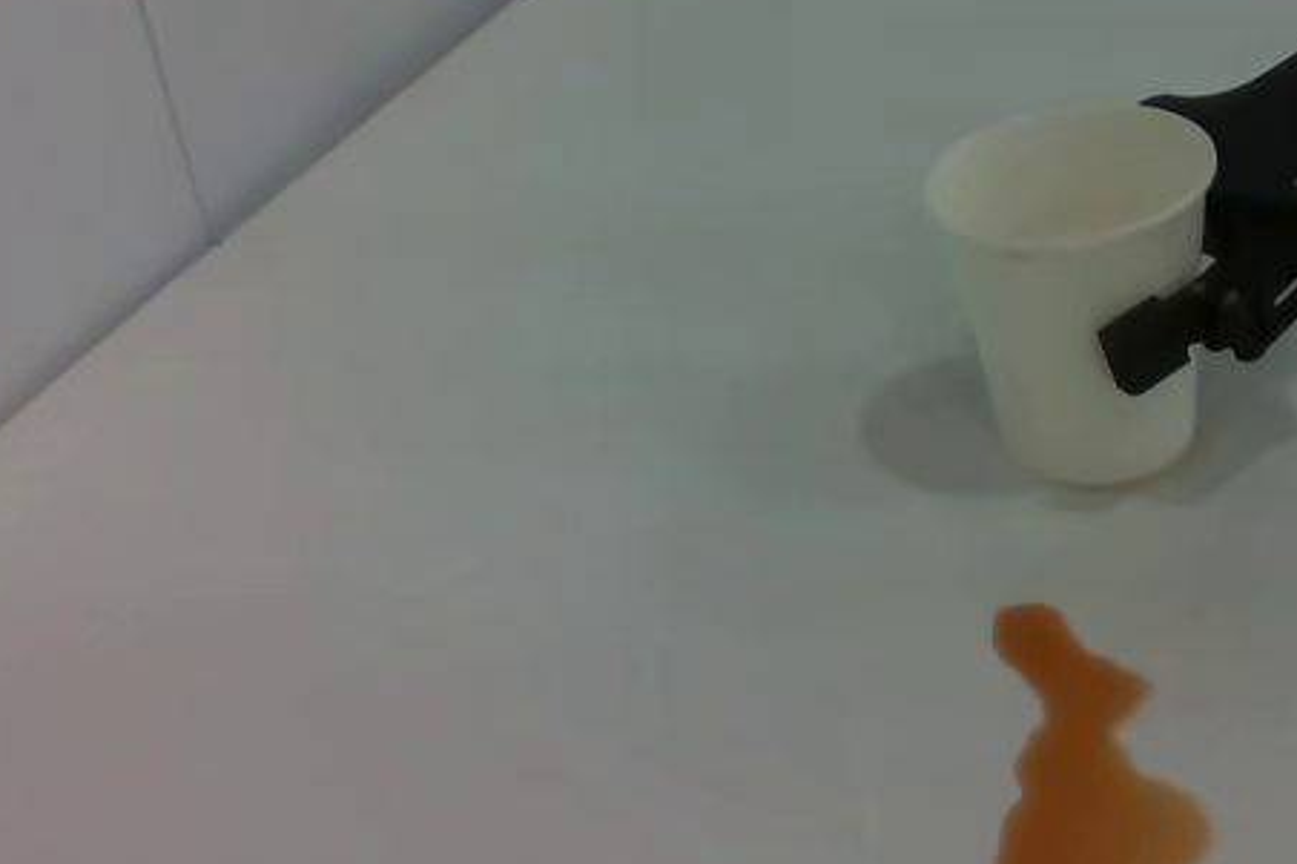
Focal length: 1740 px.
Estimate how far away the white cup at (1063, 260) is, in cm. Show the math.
True span: about 10.0 cm
Opposite edges: (1046, 477), (1075, 108)
Span in the image = sqrt((1075 - 1046)^2 + (477 - 108)^2) = 370 px
Distance from the camera = focal length * true span / span in the image = 1740 * 10.0 / 370 = 47.0 cm
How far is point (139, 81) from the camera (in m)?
0.59
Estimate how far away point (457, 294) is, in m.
0.58
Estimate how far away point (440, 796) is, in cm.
37.9
